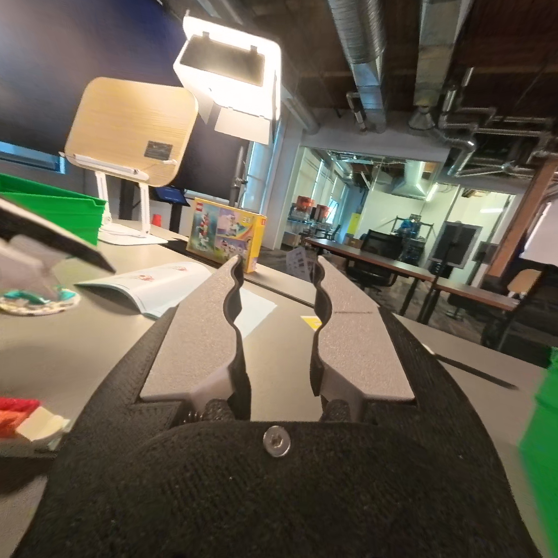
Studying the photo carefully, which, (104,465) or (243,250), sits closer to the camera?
(104,465)

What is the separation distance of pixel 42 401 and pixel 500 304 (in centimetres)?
237.1

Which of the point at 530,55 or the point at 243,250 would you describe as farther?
the point at 530,55

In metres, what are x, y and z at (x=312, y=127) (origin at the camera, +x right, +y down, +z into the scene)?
(0.703, -3.141, 4.860)

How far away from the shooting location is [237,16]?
2.619m

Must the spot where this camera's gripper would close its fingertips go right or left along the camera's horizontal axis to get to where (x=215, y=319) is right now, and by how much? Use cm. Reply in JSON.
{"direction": "left", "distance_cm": 2.3}

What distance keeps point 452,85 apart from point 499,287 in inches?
122.28

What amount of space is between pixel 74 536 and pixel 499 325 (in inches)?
86.94

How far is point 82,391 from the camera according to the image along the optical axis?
6.82 inches

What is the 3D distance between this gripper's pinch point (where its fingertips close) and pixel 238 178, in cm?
75.5

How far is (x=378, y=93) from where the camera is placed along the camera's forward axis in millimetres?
3217

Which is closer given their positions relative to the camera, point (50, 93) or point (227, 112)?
point (227, 112)

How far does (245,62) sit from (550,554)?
74.7 cm

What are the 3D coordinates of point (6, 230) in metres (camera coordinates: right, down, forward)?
(-0.216, -0.039, 0.186)

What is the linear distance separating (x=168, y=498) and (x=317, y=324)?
0.354 metres

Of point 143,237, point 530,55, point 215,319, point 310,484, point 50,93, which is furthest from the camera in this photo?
point 530,55

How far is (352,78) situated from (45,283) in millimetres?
5004

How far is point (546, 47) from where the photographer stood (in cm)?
258.9

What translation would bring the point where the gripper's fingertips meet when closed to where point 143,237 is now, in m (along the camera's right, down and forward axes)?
(-0.365, -0.100, 0.479)

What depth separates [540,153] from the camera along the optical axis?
132.15 inches

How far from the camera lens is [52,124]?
1150 mm

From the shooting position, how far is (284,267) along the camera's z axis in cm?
414.4

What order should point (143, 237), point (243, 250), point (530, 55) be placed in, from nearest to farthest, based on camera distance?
point (243, 250) < point (143, 237) < point (530, 55)

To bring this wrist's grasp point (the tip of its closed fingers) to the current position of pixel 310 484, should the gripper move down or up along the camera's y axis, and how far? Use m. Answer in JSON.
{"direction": "down", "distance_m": 0.052}

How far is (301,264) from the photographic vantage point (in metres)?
2.568

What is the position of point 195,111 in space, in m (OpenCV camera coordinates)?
(-0.192, -0.383, 0.535)

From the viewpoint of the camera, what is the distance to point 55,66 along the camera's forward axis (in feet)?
3.603
